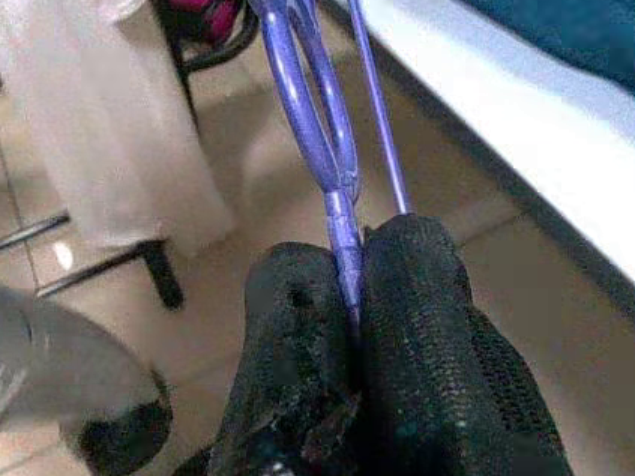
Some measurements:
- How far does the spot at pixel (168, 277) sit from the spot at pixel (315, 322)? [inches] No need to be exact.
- 38 in
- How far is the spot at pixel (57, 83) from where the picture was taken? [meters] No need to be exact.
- 0.80 m
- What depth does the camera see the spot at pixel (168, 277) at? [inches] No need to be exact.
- 39 in
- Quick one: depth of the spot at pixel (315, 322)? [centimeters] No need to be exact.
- 7 cm
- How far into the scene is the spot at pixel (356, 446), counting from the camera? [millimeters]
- 64 mm
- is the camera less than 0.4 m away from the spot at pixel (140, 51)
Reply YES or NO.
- NO
